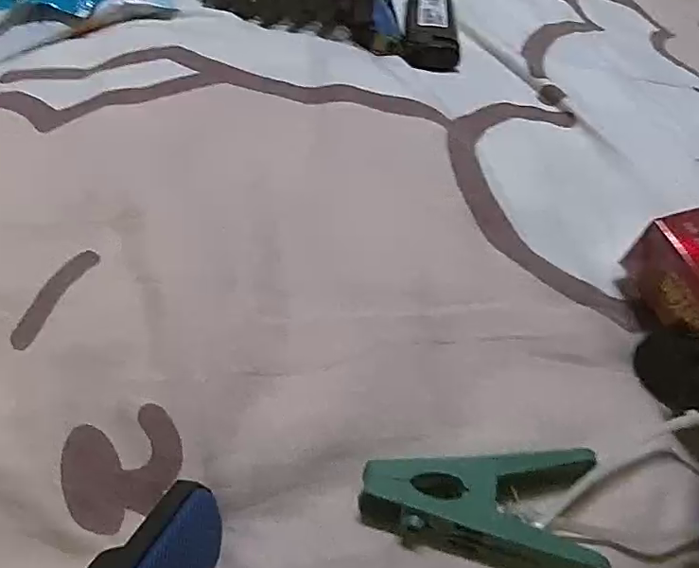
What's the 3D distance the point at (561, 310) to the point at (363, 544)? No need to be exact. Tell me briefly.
It comes to 8 centimeters.
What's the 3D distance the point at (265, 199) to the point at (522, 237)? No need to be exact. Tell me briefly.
It comes to 8 centimeters.
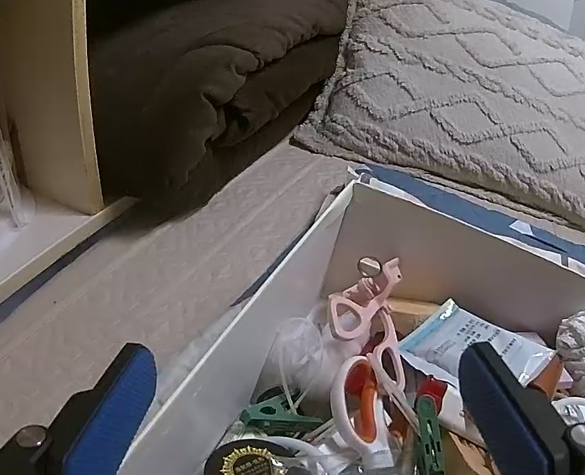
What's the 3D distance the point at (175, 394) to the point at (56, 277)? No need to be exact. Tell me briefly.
It comes to 28 centimeters.
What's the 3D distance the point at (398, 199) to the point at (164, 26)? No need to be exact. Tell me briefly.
It comes to 33 centimeters.
